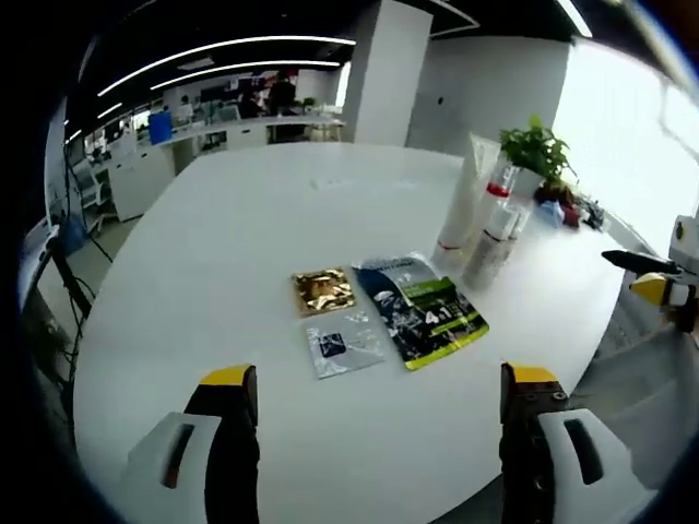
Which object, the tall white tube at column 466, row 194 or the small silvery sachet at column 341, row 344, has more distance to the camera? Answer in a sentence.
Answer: My answer is the tall white tube.
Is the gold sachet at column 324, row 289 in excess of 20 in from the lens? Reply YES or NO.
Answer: NO
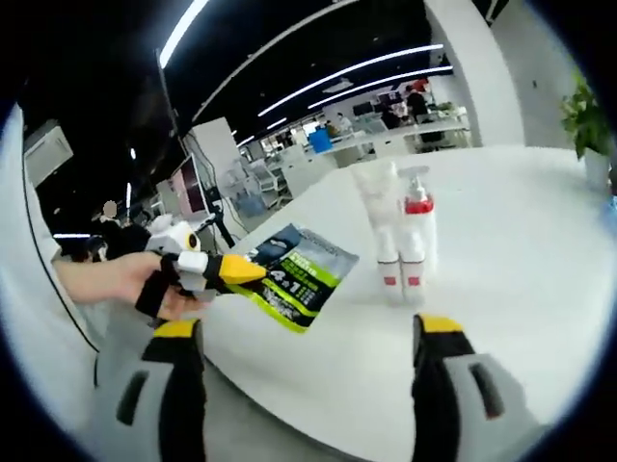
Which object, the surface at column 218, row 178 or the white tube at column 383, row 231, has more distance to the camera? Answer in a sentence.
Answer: My answer is the surface at column 218, row 178.
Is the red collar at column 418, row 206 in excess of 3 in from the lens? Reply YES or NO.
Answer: YES
